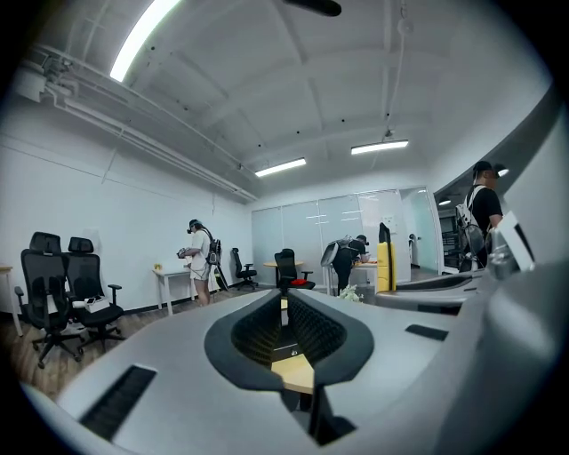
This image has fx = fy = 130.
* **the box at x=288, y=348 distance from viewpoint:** 0.3 m
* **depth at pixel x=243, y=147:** 3.2 m
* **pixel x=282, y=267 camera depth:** 2.3 m
